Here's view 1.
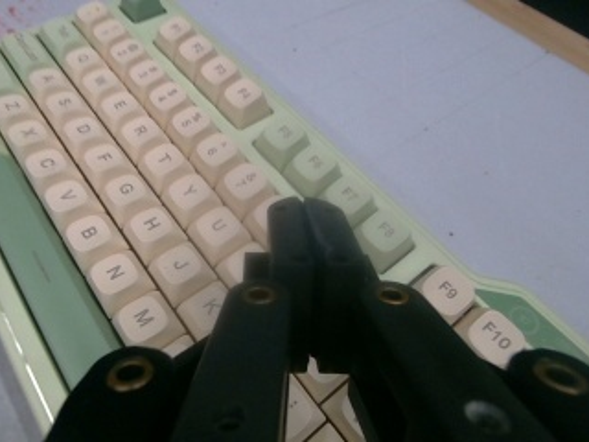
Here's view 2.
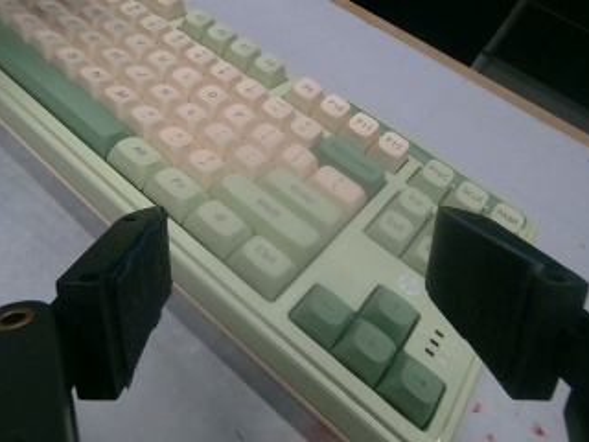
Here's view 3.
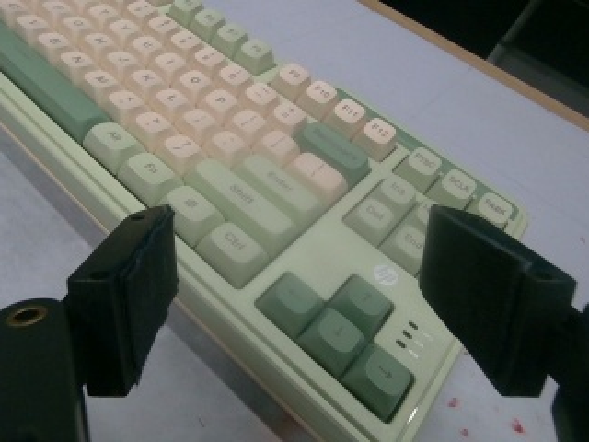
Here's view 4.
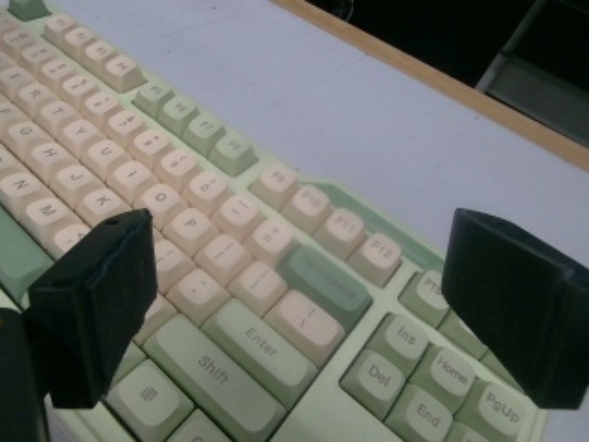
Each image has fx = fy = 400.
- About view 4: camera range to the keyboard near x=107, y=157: 177 millimetres.
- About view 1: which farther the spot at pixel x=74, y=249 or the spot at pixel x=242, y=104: The spot at pixel x=242, y=104.
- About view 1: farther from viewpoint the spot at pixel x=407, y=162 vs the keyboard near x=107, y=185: The spot at pixel x=407, y=162.
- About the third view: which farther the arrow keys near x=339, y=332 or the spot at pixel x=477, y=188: The spot at pixel x=477, y=188.
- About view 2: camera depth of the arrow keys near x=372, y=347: 138 millimetres.
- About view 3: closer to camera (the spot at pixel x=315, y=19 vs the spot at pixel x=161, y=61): The spot at pixel x=161, y=61.
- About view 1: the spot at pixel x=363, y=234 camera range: 144 millimetres.
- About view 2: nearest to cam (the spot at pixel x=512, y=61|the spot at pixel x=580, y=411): The spot at pixel x=580, y=411.
